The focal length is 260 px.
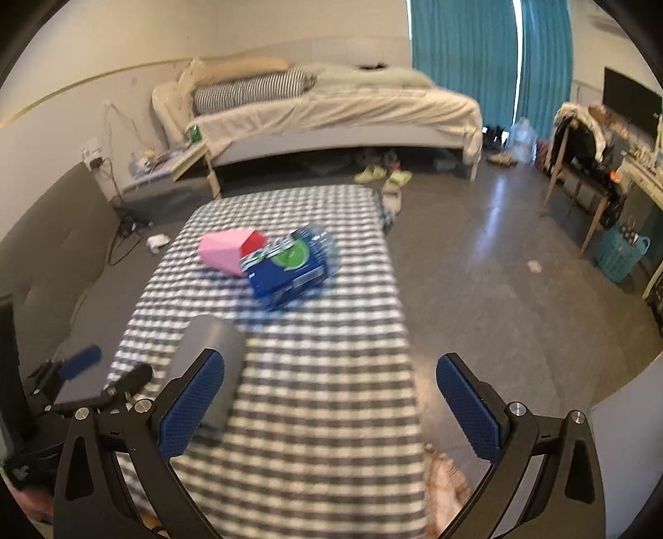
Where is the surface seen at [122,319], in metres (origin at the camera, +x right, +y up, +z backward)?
(-0.635, -0.125, -0.575)

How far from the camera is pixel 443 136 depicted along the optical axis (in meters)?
1.35

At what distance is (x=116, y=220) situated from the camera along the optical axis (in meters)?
0.84

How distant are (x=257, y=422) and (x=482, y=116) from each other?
3.83 meters

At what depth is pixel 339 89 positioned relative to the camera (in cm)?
148.9

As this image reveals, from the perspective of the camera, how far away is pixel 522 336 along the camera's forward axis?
751 millimetres

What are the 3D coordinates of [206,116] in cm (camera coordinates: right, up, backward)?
(-87.2, 112.5, -135.3)

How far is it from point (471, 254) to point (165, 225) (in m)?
1.38

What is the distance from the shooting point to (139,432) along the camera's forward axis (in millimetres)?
48

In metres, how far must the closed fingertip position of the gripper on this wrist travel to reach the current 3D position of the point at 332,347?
0.14

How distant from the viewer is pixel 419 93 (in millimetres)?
1291

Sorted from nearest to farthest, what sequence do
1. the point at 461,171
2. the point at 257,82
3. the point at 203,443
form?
1. the point at 203,443
2. the point at 257,82
3. the point at 461,171

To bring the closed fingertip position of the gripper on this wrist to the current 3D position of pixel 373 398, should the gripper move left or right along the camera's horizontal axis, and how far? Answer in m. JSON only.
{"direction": "right", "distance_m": 0.038}

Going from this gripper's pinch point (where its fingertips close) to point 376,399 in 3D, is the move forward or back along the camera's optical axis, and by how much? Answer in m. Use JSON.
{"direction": "forward", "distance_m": 0.093}

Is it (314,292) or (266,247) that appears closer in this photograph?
(266,247)

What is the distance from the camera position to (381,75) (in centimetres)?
154.0

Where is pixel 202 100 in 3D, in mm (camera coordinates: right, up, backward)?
(-931, 1280, -1331)

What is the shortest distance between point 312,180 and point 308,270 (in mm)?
1563

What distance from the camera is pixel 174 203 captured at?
87.4 cm

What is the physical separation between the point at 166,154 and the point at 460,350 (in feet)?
5.80

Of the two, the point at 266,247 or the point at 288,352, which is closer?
the point at 288,352

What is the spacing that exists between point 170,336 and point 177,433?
281mm

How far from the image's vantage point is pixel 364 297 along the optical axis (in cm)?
30.9

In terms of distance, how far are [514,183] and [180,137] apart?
2.56 metres

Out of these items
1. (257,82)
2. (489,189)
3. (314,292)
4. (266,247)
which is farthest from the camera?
(489,189)

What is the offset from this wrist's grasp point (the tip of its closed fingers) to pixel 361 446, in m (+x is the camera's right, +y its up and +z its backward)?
(0.026, -0.113, -0.061)

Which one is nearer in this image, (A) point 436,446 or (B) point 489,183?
(A) point 436,446
